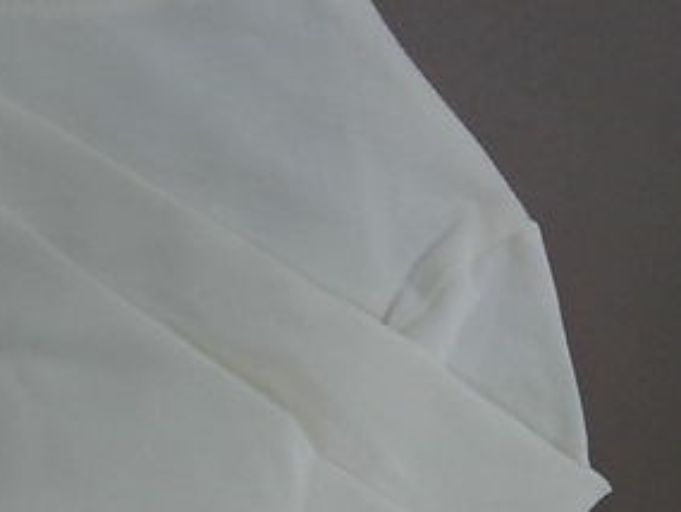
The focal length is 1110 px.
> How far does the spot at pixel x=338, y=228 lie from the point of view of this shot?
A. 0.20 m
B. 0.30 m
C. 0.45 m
B.
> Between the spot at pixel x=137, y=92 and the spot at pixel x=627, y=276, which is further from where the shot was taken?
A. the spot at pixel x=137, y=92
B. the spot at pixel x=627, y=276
B.
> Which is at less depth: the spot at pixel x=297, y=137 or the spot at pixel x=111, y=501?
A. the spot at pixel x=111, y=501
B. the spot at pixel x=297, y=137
A.
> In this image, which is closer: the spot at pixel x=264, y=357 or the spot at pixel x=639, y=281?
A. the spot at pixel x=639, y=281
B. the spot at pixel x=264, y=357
B.
